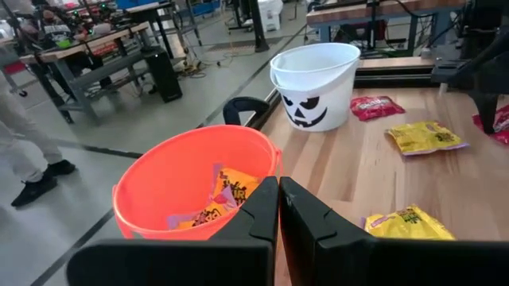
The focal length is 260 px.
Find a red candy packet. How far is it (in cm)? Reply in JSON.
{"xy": [370, 107], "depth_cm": 46.5}
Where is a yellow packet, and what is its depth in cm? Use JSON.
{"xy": [409, 223], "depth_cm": 25.0}
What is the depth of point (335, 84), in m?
0.39
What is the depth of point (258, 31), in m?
4.13
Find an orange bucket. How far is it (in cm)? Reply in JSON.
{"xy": [163, 189], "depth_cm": 27.8}
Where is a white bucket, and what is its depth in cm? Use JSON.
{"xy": [316, 106], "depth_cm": 41.4}
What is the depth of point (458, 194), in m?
0.29
